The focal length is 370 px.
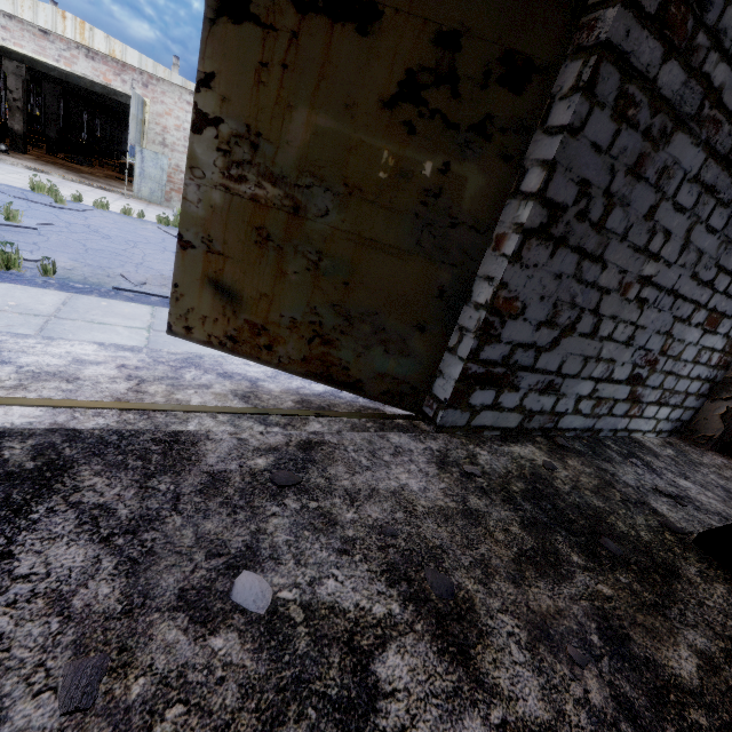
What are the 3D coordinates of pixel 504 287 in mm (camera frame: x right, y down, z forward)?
(1209, -681, 3184)

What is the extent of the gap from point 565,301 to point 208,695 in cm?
384

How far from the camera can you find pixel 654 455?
505cm

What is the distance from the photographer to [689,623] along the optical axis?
2389 mm

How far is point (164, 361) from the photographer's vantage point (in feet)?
12.7

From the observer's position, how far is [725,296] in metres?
4.80

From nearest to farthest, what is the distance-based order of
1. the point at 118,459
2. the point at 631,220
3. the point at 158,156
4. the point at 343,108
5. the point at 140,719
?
the point at 140,719 < the point at 118,459 < the point at 343,108 < the point at 631,220 < the point at 158,156

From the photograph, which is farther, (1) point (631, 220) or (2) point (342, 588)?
(1) point (631, 220)

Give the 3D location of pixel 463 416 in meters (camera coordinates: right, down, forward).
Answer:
(1.00, 0.52, 3.74)

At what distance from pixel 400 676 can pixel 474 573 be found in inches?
31.8

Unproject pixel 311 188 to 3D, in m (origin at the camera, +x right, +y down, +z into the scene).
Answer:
(-0.48, -1.58, 3.25)

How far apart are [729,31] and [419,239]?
290cm

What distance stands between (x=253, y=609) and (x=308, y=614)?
241 millimetres

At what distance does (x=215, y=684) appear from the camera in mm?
1298

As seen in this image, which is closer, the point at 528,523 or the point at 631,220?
the point at 528,523

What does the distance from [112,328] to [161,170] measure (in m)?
15.1

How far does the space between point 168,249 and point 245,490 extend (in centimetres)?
912

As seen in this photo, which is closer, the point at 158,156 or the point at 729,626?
the point at 729,626

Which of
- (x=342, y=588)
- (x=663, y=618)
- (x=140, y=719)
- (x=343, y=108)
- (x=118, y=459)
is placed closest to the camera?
(x=140, y=719)

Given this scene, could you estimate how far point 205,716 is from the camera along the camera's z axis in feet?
3.98

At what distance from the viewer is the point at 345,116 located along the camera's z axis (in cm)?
304

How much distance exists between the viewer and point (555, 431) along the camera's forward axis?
459 cm

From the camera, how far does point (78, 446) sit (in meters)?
2.14
